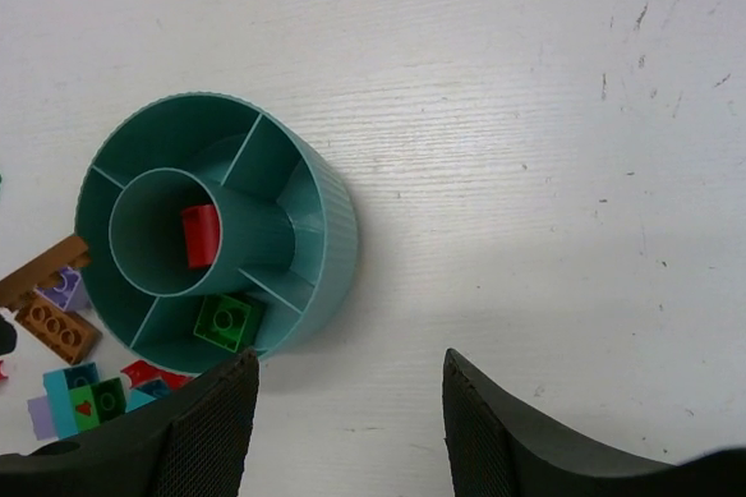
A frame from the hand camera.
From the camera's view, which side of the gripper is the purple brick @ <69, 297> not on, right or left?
Right.

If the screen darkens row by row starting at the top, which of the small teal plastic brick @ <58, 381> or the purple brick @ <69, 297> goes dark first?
The purple brick.

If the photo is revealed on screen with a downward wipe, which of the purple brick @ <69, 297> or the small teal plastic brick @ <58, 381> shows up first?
The purple brick.

